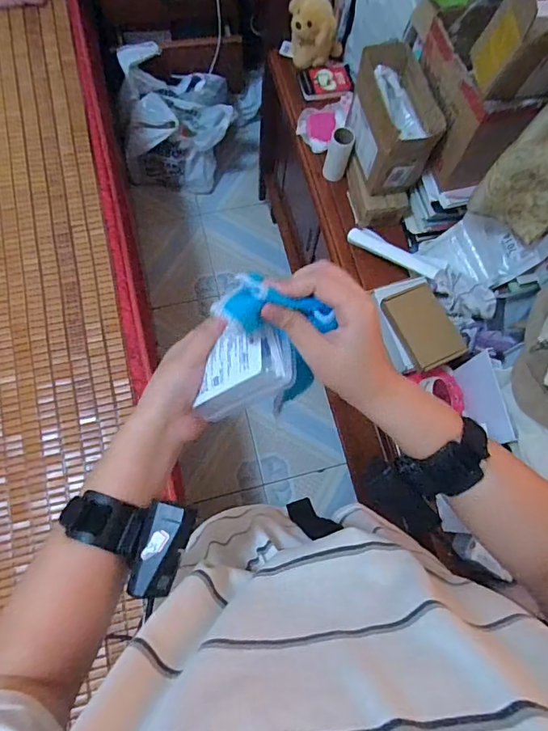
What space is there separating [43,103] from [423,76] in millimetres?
849

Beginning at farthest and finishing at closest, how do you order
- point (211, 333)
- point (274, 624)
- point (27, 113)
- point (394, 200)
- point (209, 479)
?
point (209, 479)
point (27, 113)
point (394, 200)
point (211, 333)
point (274, 624)

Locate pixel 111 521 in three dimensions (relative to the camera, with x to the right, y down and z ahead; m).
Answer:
(-0.122, 0.117, 0.347)

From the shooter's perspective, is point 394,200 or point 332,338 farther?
point 394,200

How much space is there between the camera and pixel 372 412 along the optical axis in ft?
1.16

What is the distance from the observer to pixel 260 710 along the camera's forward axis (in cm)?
21.4

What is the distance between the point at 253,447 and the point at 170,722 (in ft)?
3.74

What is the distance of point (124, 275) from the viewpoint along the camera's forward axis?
3.143ft

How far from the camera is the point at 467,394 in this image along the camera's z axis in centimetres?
78.8

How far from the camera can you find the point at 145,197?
1607mm

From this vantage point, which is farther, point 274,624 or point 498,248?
point 498,248

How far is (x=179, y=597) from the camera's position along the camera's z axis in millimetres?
323

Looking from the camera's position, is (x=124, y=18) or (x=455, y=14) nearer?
(x=455, y=14)

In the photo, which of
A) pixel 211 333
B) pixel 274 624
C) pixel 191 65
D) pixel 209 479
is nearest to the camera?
pixel 274 624

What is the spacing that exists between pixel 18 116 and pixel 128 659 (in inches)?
47.13

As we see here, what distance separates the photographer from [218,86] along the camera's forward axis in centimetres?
148.7

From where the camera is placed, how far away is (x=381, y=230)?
2.994 ft

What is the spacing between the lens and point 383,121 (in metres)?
0.77

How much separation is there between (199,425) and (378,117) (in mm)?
649

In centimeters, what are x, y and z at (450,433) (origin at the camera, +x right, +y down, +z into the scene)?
(13.4, 5.2, 35.1)

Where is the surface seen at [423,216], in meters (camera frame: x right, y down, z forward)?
(0.286, -0.286, 0.889)

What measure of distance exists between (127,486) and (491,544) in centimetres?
28.1

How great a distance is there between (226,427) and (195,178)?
0.86m
